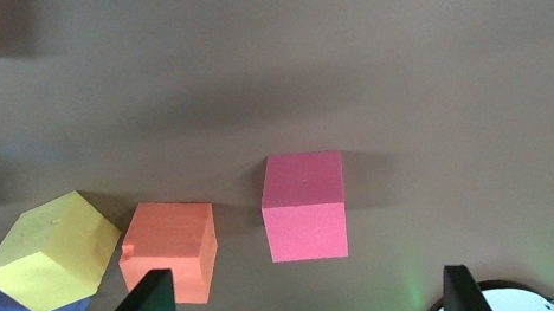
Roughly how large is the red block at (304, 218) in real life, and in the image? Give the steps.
Actual span ≈ 8.1 cm
Endpoints: (300, 154), (307, 259)
Span in pixels = √((307 − 300)² + (259 − 154)²) = 105 px
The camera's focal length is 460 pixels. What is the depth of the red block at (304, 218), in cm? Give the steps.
Depth = focal length × actual span ÷ span in pixels = 460 × 8.1 ÷ 105 = 35.5 cm
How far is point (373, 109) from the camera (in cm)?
35.4
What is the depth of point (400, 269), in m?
0.463
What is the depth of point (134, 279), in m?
0.360
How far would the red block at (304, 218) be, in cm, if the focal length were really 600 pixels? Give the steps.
Depth = focal length × actual span ÷ span in pixels = 600 × 8.1 ÷ 105 = 46.3 cm
